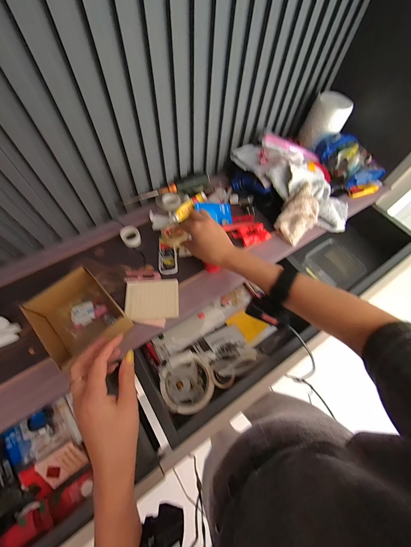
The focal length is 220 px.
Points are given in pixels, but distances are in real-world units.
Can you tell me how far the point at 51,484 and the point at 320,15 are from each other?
0.977 m

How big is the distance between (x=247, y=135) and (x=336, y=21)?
0.829 ft

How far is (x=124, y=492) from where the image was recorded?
226 mm

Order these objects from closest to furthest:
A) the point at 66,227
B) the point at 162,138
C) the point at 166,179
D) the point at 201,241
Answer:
the point at 201,241
the point at 162,138
the point at 166,179
the point at 66,227

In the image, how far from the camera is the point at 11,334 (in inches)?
14.38

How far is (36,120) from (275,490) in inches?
47.79

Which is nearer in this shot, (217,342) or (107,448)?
(107,448)

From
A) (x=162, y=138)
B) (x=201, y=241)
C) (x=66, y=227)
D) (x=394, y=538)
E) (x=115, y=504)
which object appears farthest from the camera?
(x=66, y=227)

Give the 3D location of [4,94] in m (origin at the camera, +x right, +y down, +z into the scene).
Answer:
(-0.657, -0.587, 0.719)

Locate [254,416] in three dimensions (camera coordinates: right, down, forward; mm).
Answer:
(151, 444, 680)

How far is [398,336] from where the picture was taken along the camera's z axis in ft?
0.782

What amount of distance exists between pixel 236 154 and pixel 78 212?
0.997 metres

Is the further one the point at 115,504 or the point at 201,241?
the point at 201,241

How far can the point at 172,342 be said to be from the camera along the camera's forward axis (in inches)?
19.33

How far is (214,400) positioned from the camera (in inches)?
17.04

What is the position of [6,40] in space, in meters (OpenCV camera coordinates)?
(-0.578, -0.676, 0.637)

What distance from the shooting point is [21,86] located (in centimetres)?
72.4

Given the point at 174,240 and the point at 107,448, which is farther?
the point at 174,240

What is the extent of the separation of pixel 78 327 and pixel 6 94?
88.0 centimetres

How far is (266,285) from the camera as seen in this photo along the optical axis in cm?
34.1

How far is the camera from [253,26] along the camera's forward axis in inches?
14.74

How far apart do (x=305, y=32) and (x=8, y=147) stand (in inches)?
39.63

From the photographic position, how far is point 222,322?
0.513 meters
